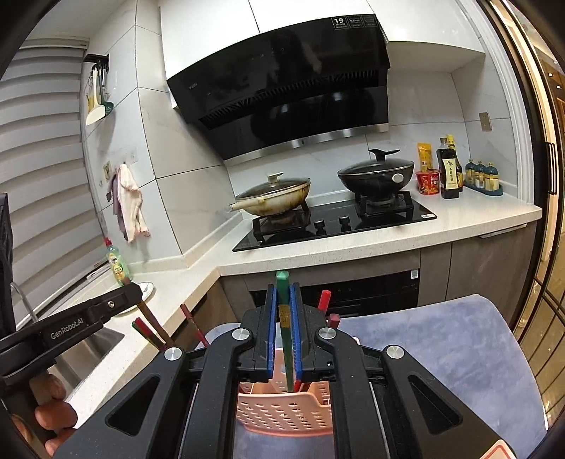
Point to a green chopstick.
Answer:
[285,328]

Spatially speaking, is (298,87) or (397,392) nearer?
(397,392)

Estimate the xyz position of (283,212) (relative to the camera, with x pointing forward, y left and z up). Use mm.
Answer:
(867, 3, 99)

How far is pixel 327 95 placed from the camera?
81.2 cm

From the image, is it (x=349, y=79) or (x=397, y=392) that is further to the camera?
(x=349, y=79)

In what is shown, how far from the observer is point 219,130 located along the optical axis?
96.0 cm

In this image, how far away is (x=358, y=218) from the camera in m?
0.80

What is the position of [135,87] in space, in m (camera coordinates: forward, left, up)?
(0.542, 0.569, 0.574)

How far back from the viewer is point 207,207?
0.98 metres

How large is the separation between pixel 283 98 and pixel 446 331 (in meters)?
0.99

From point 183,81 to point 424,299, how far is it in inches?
49.88

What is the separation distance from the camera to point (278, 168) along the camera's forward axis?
1149mm

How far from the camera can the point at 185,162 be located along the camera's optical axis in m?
0.84

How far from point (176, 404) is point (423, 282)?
760 mm

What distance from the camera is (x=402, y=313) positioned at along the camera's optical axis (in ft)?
1.27

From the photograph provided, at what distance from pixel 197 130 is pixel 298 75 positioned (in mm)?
566

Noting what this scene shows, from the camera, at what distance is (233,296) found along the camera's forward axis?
2.554ft

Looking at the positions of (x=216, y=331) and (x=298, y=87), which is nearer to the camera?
(x=216, y=331)
